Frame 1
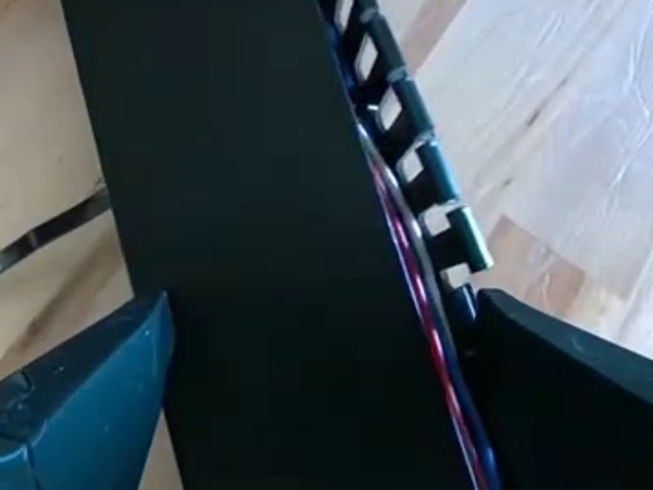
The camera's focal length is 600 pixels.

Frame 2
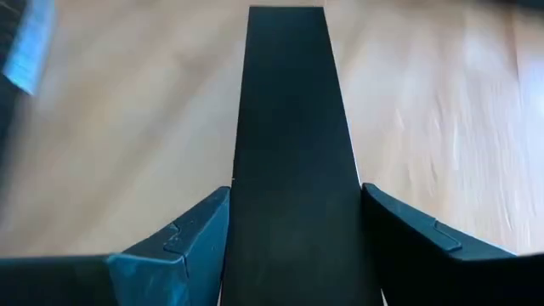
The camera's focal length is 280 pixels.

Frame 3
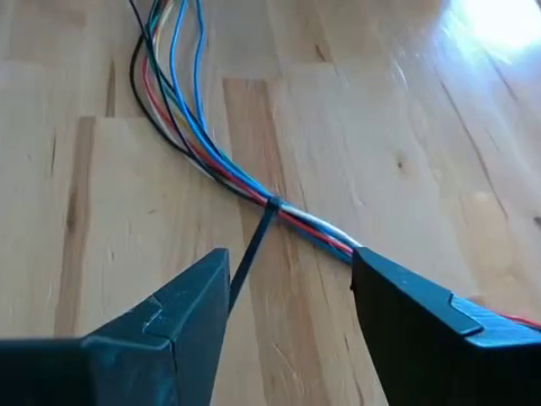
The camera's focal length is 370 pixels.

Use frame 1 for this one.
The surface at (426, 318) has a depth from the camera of 10.1 centimetres.
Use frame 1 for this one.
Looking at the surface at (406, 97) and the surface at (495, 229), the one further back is the surface at (495, 229).
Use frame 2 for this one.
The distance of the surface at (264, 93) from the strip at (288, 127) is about 2.1 centimetres.
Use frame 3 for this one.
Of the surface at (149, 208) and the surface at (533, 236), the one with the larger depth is the surface at (533, 236).
